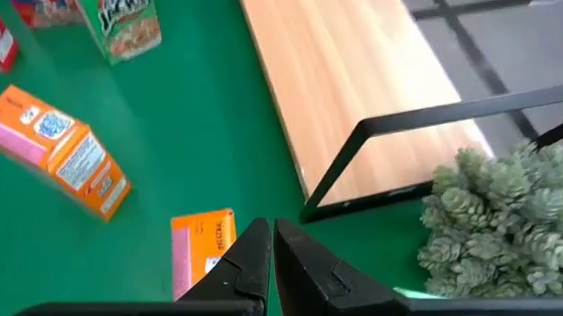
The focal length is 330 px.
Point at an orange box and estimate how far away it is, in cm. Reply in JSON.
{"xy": [49, 141], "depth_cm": 21.9}
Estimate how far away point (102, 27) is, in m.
0.352
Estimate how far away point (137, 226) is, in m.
0.323
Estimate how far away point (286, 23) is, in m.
0.383
